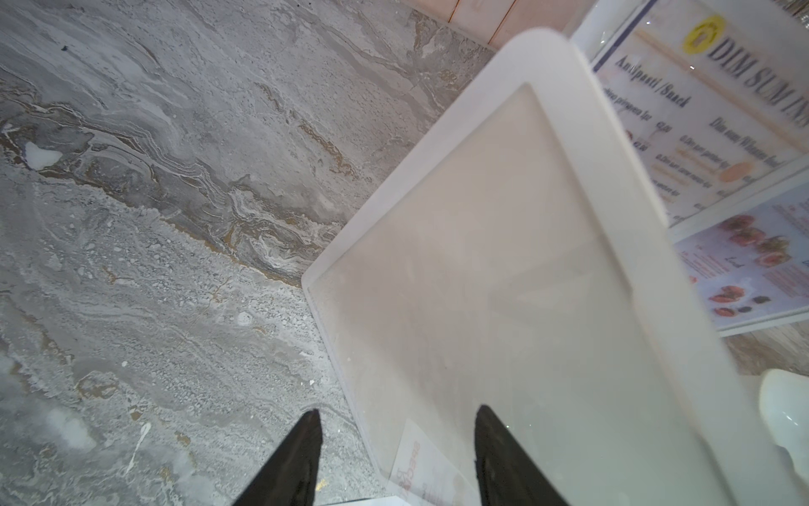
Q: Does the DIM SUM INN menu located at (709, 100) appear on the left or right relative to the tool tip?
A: right
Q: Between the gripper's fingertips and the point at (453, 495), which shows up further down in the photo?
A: the point at (453, 495)
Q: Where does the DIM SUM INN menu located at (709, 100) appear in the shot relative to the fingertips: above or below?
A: above
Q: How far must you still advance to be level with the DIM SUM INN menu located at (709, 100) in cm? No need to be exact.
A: 9
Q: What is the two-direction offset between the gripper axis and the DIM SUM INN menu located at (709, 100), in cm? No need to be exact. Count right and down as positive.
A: 15, -9
